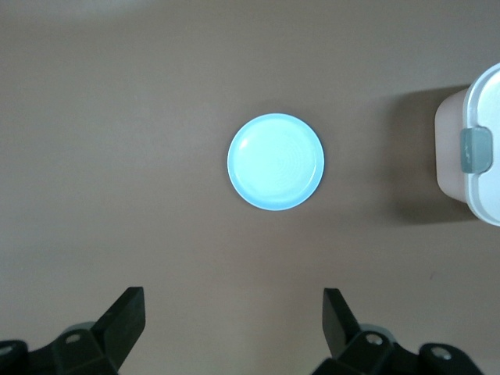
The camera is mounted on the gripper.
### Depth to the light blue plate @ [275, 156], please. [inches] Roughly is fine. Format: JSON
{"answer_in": 23}

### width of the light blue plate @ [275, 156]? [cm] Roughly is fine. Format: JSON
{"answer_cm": 18}

